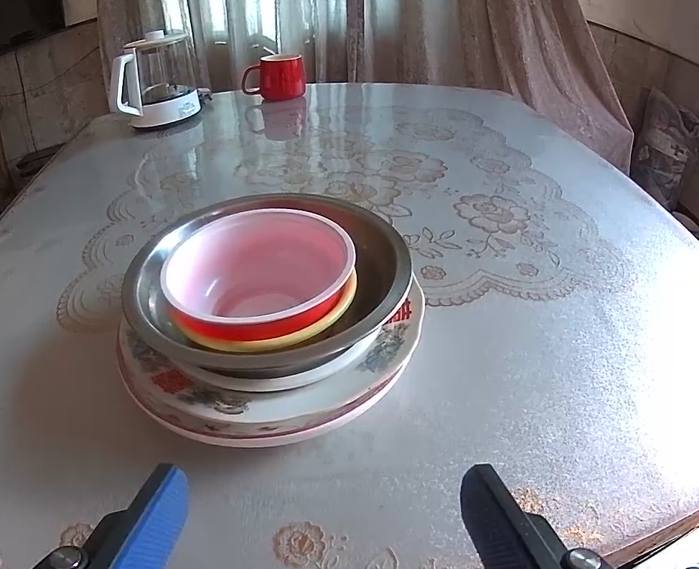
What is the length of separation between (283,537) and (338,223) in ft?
0.677

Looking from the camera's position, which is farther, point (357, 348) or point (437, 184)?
point (437, 184)

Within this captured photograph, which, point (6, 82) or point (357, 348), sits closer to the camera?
point (357, 348)

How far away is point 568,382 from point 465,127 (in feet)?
1.793

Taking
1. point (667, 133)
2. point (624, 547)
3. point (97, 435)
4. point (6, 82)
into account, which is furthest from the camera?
point (667, 133)

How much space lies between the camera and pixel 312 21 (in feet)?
5.662

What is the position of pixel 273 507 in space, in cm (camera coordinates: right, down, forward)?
(-4.0, 11.7, 21.0)

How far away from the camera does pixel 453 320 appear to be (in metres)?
0.328

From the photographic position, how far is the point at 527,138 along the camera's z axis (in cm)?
69.8

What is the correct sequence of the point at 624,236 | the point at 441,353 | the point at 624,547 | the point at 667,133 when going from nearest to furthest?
1. the point at 624,547
2. the point at 441,353
3. the point at 624,236
4. the point at 667,133

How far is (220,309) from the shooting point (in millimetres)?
289

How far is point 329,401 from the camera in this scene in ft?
0.716

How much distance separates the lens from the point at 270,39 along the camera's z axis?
68.14 inches

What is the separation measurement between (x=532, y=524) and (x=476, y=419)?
0.186 metres

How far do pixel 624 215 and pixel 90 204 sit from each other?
0.692m

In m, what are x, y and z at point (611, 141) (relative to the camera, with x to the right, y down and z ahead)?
(1.298, -0.754, 1.837)

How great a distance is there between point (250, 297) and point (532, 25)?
1.978 meters

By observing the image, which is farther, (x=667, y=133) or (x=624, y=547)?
(x=667, y=133)

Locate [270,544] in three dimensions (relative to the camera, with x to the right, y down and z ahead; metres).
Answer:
(-0.040, 0.131, 0.194)

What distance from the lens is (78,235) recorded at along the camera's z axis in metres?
0.431

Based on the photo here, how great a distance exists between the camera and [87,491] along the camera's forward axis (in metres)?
0.206

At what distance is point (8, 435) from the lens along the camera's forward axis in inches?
8.96

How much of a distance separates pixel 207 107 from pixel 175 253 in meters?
0.654
